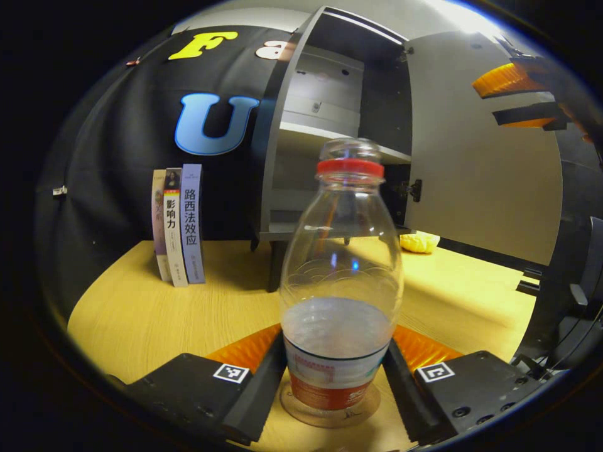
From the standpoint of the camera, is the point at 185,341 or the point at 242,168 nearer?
the point at 185,341

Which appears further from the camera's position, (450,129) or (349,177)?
(450,129)

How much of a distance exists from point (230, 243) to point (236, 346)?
601 mm

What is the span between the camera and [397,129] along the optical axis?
18.35 inches

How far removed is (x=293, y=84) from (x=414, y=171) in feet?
1.710

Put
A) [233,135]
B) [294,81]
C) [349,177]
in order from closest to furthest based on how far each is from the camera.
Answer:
[349,177]
[294,81]
[233,135]

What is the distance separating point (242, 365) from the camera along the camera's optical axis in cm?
7.5

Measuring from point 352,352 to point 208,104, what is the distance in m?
0.855

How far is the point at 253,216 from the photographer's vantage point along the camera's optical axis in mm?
393

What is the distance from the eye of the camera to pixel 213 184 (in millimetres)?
646

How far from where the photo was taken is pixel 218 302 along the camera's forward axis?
1.033ft

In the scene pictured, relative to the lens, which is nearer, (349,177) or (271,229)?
(349,177)

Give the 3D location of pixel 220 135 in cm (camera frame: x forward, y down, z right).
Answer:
(62.0, -36.8, -30.5)

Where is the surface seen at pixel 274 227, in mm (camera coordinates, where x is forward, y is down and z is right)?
(347, 3, -48)

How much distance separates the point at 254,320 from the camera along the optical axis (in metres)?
0.278

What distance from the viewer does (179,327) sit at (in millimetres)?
226

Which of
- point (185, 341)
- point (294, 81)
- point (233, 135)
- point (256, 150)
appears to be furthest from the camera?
point (233, 135)

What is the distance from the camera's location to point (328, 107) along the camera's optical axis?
0.582m

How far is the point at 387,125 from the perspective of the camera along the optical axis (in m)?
0.504

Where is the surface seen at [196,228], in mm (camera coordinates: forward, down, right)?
(339, 5, -198)

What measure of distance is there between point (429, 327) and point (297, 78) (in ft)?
2.829

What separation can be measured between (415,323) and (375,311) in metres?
0.282

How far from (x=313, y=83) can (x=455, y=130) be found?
1.702 ft
